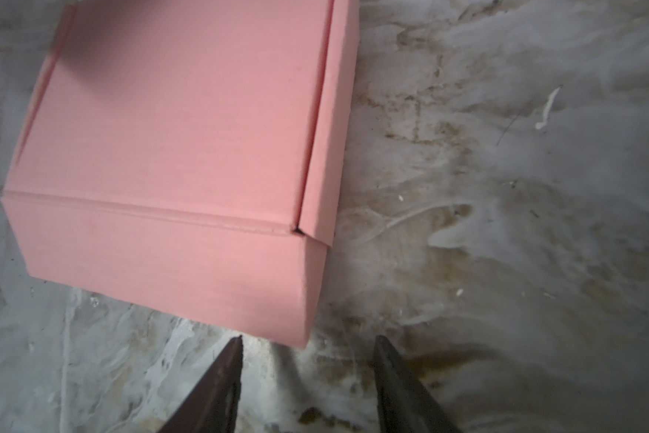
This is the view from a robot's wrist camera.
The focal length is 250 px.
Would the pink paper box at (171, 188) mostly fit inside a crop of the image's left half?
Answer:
yes
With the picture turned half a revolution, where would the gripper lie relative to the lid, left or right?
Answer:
left
